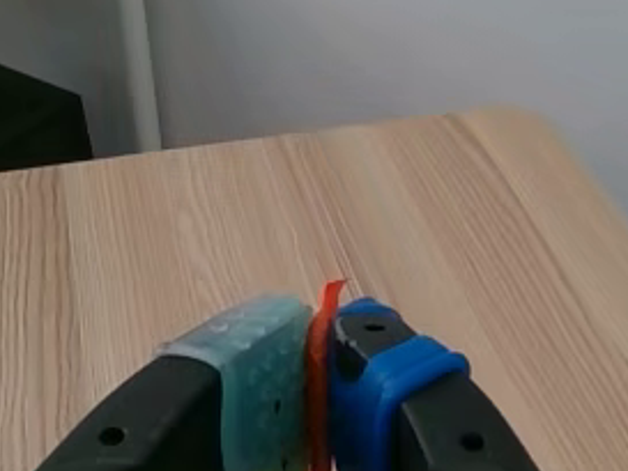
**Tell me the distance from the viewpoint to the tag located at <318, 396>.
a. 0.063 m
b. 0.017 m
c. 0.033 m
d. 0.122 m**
d

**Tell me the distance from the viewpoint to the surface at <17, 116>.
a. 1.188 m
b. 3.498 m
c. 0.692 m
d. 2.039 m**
a

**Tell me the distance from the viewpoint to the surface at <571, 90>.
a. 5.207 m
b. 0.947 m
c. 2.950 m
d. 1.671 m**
b

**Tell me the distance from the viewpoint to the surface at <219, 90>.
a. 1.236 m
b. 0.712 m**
a

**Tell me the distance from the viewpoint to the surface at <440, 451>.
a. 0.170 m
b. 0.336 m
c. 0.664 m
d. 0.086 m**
d

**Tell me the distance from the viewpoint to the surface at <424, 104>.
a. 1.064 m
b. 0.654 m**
a

